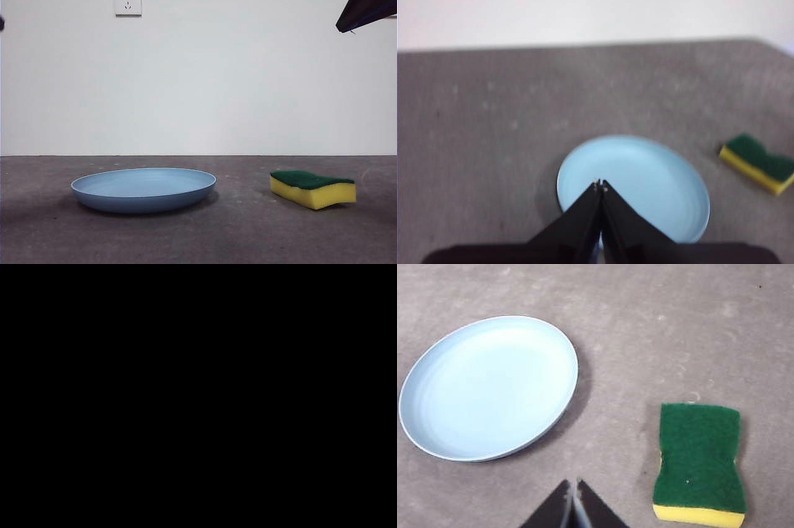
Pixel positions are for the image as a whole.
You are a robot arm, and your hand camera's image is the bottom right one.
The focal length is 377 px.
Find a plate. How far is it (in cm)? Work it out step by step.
Location: (489, 385)
Edges: (402, 425), (575, 353)
Apparent size = √((575 − 402)² + (425 − 353)²) = 187 px
Real size ≈ 19.6 cm
Depth = focal length × real size / apparent size = 377 × 19.6 / 187 = 39.5 cm
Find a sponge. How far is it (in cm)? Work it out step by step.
Location: (700, 464)
Edges: (697, 523), (708, 405)
Apparent size = √((708 − 697)² + (523 − 405)²) = 119 px
Real size ≈ 10.3 cm
Depth = focal length × real size / apparent size = 377 × 10.3 / 119 = 32.6 cm
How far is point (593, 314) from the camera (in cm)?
48.1
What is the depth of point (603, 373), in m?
0.425
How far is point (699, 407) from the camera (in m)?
0.338
